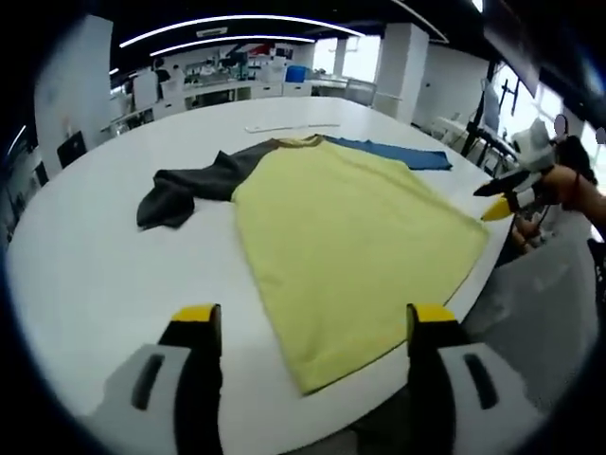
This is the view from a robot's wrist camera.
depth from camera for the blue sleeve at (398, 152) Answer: approx. 0.471 m
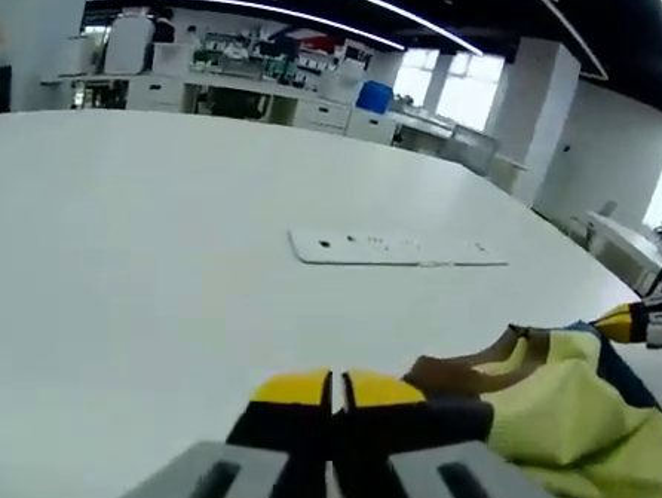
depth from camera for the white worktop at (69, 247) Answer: approx. 0.192 m
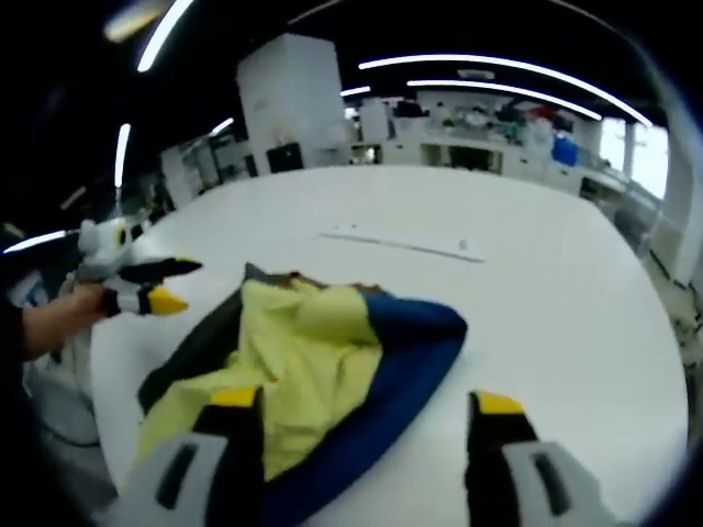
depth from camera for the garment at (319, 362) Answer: approx. 0.194 m
